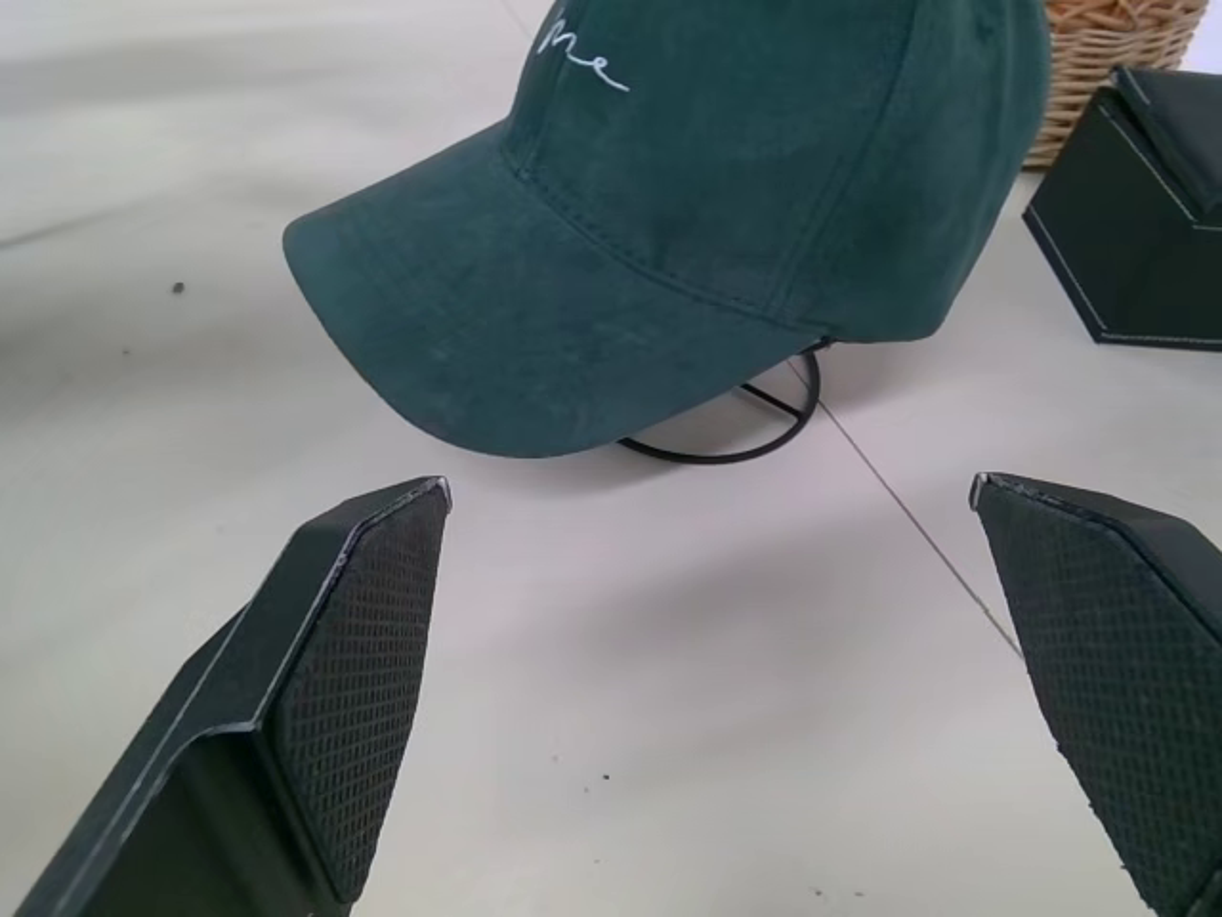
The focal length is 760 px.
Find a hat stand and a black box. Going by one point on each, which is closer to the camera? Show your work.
Hat stand: pixel (718, 459), depth ≈ 30.9 cm
Black box: pixel (1138, 228), depth ≈ 35.8 cm
Depths: 30.9 < 35.8
Answer: hat stand
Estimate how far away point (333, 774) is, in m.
0.07
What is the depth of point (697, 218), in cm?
23.7
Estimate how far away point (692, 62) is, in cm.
21.9
